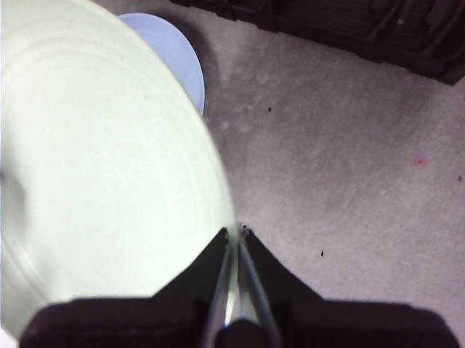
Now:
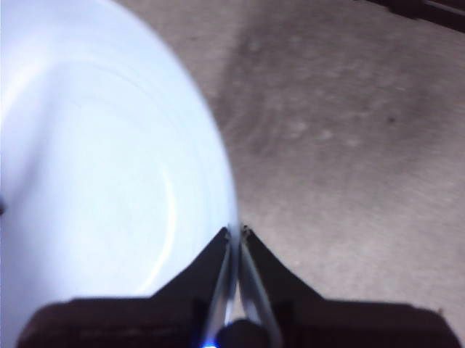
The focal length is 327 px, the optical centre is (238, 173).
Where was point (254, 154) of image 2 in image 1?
hidden
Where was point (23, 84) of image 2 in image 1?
out of view
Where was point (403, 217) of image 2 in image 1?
[286, 182]
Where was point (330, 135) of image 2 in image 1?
[228, 125]
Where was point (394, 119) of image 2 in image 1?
[272, 108]
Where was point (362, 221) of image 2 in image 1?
[258, 190]
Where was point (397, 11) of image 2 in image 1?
[264, 28]
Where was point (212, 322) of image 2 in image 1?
on the gripper
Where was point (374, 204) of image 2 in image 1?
[265, 175]
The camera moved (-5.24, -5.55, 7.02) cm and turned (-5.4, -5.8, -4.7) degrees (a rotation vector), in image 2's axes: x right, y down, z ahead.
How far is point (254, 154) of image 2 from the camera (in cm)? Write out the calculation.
Same point in image 1: hidden, so can't triangulate
Depth by eye ≈ 33.6 cm
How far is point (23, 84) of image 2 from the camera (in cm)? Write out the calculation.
Same point in image 1: out of view, so can't triangulate
Depth by eye ≈ 17.2 cm
